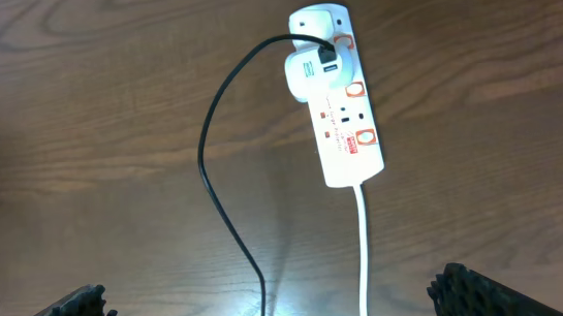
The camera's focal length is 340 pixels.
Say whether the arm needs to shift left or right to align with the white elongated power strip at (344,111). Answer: Right, that's it.
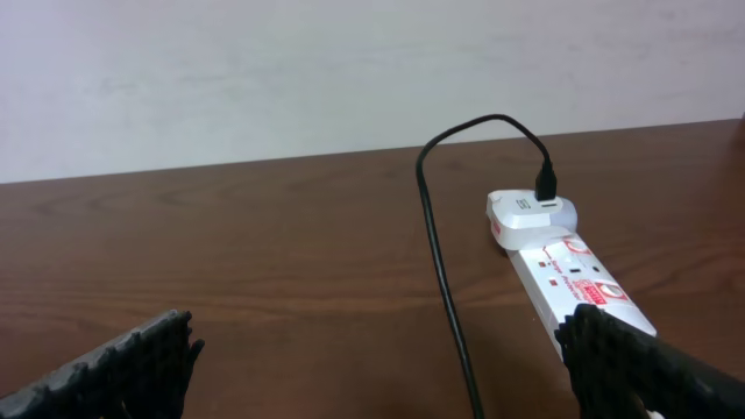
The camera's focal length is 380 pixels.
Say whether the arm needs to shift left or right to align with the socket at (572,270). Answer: Right, that's it.
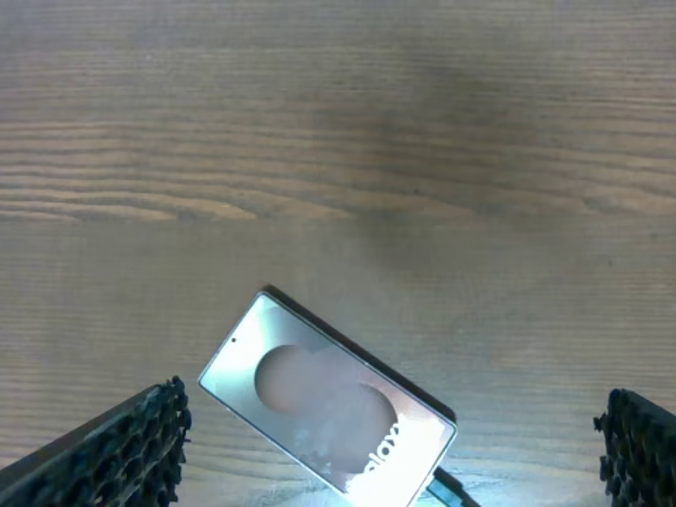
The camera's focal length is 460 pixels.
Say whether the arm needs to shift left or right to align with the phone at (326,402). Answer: Left, that's it.
